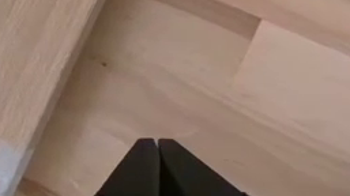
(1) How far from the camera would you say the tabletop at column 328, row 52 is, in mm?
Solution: About 241 millimetres.
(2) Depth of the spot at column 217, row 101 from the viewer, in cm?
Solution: Close to 24.3 centimetres.
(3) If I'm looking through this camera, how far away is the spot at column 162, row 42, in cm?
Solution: Its depth is about 24.5 centimetres.
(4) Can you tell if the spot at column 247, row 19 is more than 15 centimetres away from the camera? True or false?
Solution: True
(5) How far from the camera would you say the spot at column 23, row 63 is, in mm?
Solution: Its depth is about 202 millimetres.
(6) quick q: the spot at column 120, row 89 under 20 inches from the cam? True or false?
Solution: True
